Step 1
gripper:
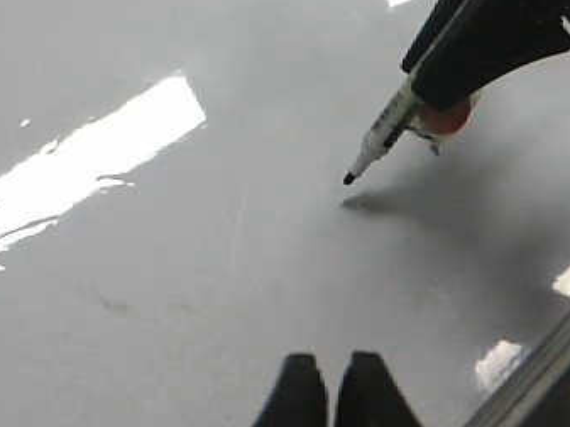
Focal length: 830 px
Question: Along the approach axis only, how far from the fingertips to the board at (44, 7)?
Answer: About 33.1 centimeters along the axis.

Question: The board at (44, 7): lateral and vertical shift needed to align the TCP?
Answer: 14.0 centimeters left and 0.3 centimeters up should do it.

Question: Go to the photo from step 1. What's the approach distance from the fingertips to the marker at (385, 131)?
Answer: Roughly 28.2 centimeters.

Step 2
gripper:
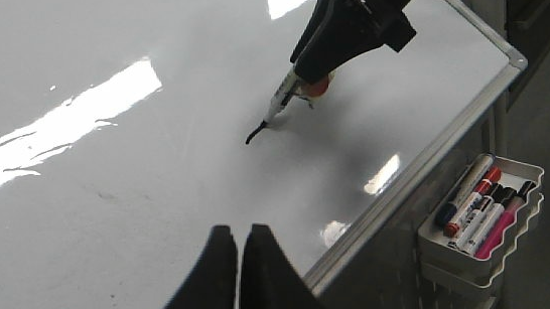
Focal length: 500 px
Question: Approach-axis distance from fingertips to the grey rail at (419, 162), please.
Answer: 33.8 centimeters in the pointing direction.

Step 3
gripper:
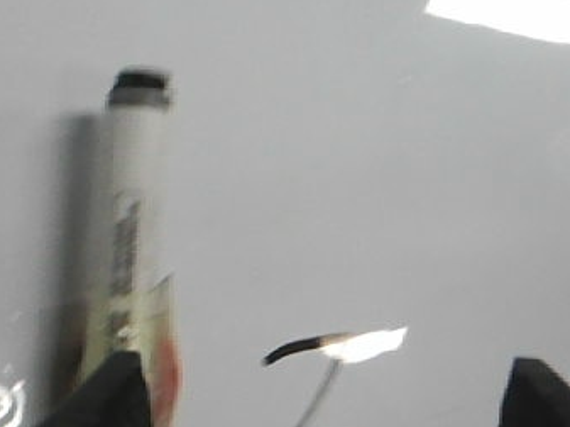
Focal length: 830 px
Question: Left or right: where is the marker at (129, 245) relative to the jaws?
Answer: I'm going with left.

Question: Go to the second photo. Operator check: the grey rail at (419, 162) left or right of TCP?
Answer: Right!

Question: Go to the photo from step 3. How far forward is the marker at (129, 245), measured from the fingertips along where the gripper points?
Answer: Roughly 7.8 centimeters.

